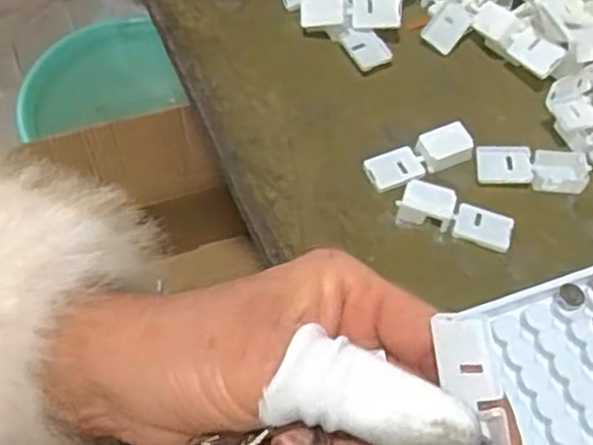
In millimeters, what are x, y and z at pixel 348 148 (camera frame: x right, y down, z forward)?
(27, -38, 368)

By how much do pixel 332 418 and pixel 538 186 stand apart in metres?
0.21

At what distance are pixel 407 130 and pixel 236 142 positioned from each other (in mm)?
89

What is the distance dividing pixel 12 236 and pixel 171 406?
81 millimetres

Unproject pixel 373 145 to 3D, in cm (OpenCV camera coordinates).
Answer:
(4.0, -3.9, 36.8)

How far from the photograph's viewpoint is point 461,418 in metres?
0.20

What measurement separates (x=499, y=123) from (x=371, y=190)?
0.09m

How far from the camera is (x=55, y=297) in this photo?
0.23 meters

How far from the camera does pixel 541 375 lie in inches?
11.72

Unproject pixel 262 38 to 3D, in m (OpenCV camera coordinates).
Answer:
(-0.019, -0.105, 0.408)

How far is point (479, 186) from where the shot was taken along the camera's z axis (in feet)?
1.18

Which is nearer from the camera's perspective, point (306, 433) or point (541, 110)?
point (306, 433)

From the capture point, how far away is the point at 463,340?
22.6cm

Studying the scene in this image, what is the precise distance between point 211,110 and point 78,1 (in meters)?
1.16

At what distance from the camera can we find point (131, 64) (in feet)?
4.12

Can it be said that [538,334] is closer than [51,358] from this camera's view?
No

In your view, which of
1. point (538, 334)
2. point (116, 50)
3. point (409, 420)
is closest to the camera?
point (409, 420)

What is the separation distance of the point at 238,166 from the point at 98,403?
0.15 m

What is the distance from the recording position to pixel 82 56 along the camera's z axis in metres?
1.23

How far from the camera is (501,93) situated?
40.1cm

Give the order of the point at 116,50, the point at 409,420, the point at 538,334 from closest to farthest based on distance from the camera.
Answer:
the point at 409,420 < the point at 538,334 < the point at 116,50

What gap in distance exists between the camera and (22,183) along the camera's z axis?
10.76 inches

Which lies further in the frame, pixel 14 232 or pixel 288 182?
pixel 288 182
